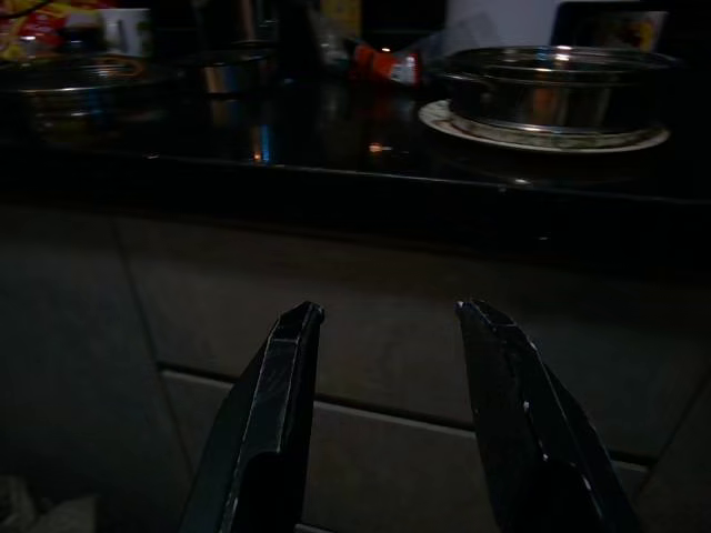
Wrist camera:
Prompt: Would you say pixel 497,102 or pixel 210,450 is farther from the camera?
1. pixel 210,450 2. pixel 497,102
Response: 2.

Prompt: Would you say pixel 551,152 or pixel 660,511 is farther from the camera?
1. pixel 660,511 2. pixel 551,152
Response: 1.

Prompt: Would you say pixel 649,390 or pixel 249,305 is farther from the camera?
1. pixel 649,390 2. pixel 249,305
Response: 2.

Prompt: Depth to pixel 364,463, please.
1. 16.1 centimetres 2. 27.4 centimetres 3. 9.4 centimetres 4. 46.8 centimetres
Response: 4.

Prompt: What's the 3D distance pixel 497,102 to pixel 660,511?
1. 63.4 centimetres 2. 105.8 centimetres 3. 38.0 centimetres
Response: 3.

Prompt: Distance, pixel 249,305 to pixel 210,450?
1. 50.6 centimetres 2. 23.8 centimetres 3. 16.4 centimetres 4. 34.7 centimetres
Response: 4.

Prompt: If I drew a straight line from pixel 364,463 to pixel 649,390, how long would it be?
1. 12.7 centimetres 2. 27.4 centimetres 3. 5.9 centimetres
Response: 2.

